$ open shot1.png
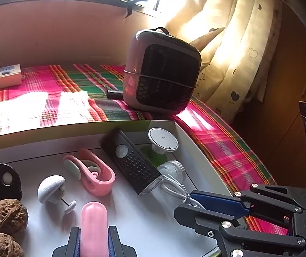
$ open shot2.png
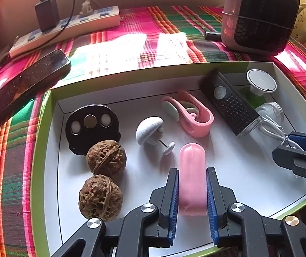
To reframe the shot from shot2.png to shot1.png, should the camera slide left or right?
Right.

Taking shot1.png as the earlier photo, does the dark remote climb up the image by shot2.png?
Yes.

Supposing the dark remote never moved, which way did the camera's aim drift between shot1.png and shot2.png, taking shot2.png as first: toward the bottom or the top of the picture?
The top.

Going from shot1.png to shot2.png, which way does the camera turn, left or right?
Left.

